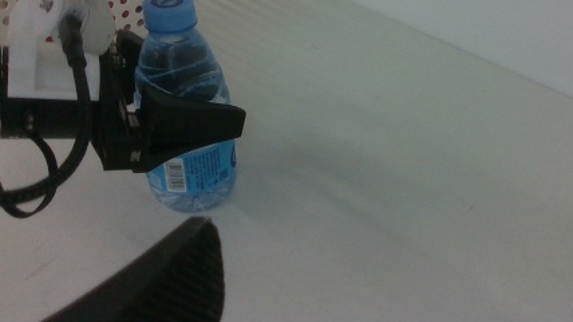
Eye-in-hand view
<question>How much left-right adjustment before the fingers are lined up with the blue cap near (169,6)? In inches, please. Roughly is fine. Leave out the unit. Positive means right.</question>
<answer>-5</answer>
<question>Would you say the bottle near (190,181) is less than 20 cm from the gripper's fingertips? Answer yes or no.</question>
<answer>No.</answer>
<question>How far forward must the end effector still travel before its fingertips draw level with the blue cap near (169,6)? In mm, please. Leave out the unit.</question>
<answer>283</answer>
